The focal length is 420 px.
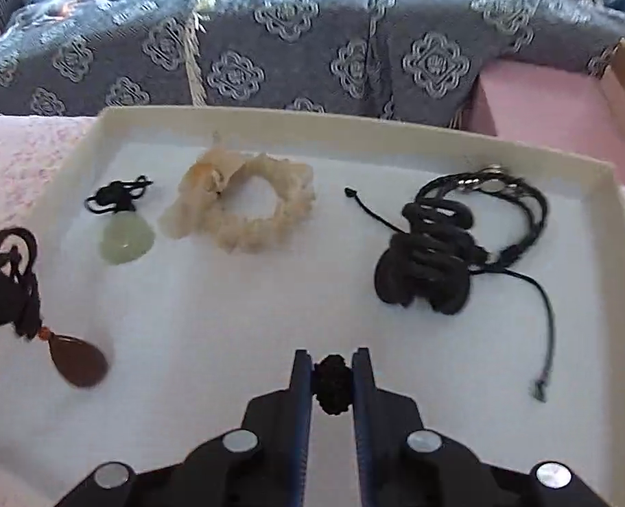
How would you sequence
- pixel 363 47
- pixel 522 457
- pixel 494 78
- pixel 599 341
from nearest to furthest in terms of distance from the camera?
pixel 522 457, pixel 599 341, pixel 494 78, pixel 363 47

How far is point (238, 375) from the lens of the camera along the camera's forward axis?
18.4cm

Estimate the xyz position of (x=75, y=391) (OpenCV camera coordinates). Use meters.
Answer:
(-0.121, 0.070, 0.183)

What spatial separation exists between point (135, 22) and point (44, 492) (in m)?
0.585

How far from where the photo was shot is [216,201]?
0.224m

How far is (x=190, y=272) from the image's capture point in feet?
0.708

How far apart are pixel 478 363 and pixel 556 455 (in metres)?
0.058

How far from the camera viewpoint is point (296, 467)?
2.97 inches

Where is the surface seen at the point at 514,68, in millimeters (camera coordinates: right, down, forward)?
(252, -233, 450)

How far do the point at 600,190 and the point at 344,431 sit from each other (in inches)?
7.55

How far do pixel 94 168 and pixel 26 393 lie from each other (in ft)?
0.501

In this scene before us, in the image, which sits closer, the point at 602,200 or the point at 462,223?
the point at 462,223

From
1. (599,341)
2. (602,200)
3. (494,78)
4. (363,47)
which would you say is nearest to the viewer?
(599,341)

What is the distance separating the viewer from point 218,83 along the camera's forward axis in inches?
22.05

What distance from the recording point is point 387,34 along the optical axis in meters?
0.464

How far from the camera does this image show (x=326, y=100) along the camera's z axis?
56.3 centimetres

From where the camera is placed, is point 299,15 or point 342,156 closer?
point 342,156

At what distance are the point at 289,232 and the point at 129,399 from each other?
11.9cm

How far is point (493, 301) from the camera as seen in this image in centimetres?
19.2

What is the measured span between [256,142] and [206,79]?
0.374 m

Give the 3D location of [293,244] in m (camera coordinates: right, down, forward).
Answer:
(-0.010, -0.005, 0.219)

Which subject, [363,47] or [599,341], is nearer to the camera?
[599,341]

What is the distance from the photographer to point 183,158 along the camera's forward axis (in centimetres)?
26.0
